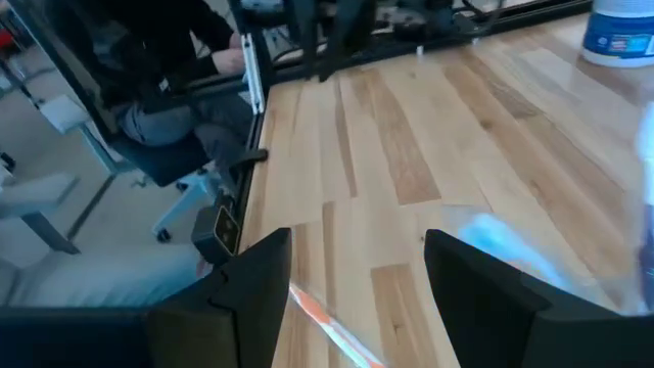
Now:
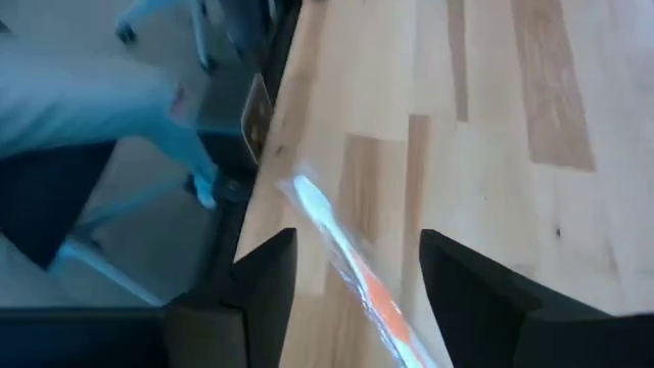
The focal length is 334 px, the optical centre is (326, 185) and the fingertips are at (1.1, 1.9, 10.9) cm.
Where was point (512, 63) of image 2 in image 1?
[380, 156]
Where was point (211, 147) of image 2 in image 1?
[202, 250]
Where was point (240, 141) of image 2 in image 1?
[216, 240]
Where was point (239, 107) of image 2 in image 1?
[213, 223]
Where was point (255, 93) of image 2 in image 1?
[221, 214]
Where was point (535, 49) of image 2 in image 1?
[394, 144]
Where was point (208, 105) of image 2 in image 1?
[197, 228]
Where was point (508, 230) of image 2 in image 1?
[390, 248]
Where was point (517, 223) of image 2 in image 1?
[395, 242]
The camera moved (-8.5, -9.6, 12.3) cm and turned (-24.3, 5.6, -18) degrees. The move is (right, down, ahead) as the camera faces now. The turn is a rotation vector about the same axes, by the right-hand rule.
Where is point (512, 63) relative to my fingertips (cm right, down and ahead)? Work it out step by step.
Match in image 1: (380, 156)
Lens distortion: small
Without the rotation = (380, 156) rotated by (24.3, -5.6, 18) degrees = (383, 18)
Parallax in x = 383 - 512 = -129 px
Pixels from centre = 383 - 326 = 57 px
Depth = (focal length * move right - pixels from centre * move ahead) / parallax = (334 * (-8.5) - 57 * 12.3) / (-129) = (-2839 - 701.1) / (-129) = -3540.1 / (-129) = 27.4 cm
Right of the camera ≈ 15.4 cm
Down from the camera ≈ -10.1 cm
From the fingertips = (right, down, depth) - fingertips = (15.4, -10.1, 27.4) - (1.1, 1.9, 10.9) = (14.3, -12.0, 16.5) cm
If I closed now, would that point be between the fingertips? no
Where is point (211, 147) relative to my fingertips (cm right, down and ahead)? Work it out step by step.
Match in image 1: (202, 250)
Lens distortion: small
Without the rotation = (202, 250) rotated by (24.3, -5.6, 18) degrees = (166, 57)
Parallax in y = 57 - 147 = -90 px
Pixels from centre = 57 - 185 = -128 px
Depth = (focal length * move down - pixels from centre * move ahead) / parallax = (334 * (-9.6) - (-128) * 12.3) / (-90) = (-3206.4 - (-1574.4)) / (-90) = -1632 / (-90) = 18.1 cm
Right of the camera = (x - centre x) * depth / focal length = (211 - 326) * 18.1 / 334 = -6.2 cm
Down from the camera = (y - centre y) * depth / focal length = (147 - 185) * 18.1 / 334 = -2.1 cm
From the fingertips = (right, down, depth) - fingertips = (-6.2, -2.1, 18.1) - (1.1, 1.9, 10.9) = (-7.3, -4.0, 7.2) cm
If I closed now, would that point be between the fingertips? no
